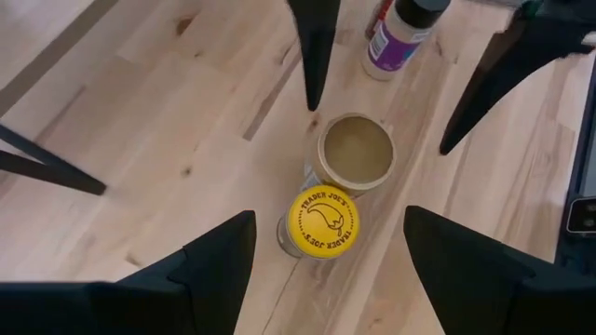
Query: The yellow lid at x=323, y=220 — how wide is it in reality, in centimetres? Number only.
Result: 4.8
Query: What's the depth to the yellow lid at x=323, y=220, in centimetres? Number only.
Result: 19.9
